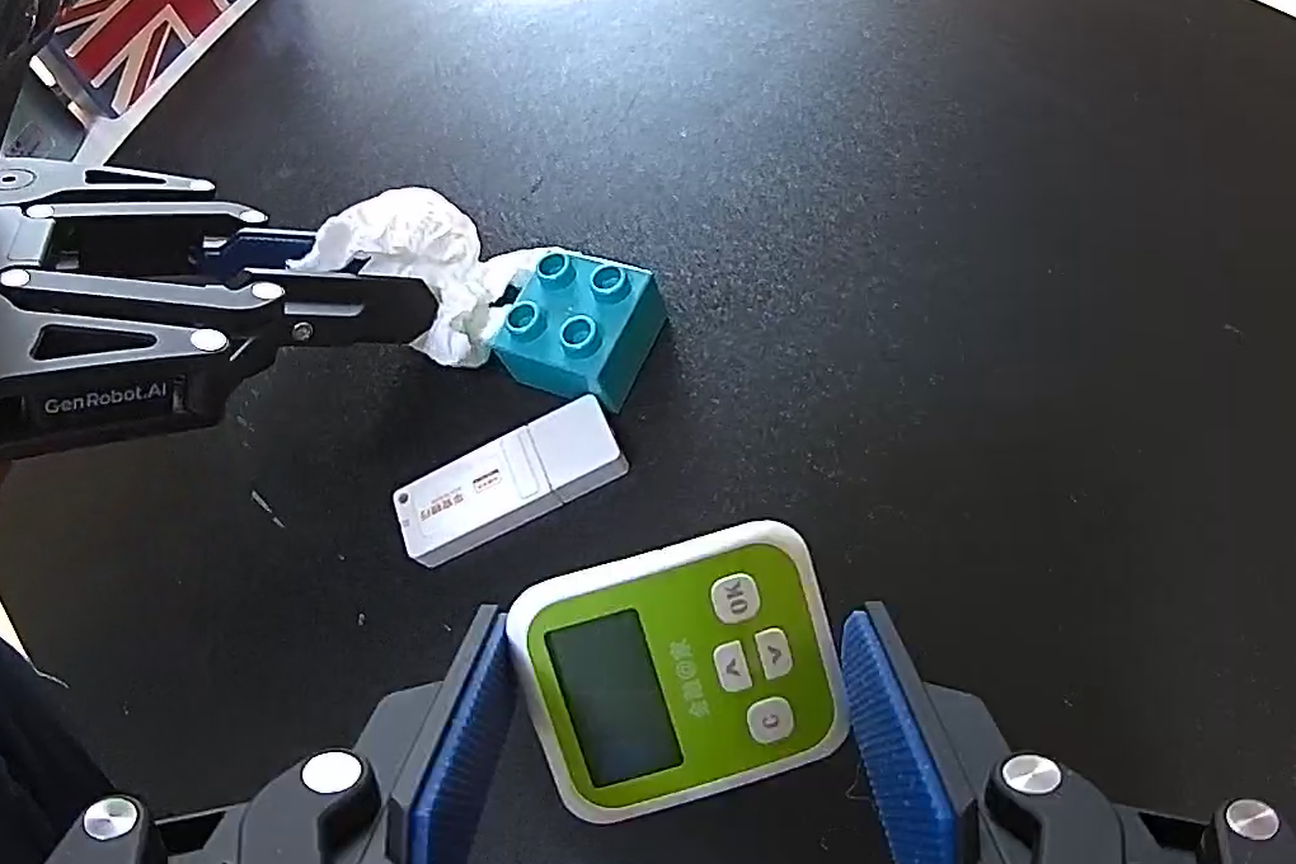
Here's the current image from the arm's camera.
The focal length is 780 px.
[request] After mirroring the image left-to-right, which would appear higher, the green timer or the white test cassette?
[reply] The white test cassette.
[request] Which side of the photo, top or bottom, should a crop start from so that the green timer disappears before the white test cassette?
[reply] Bottom.
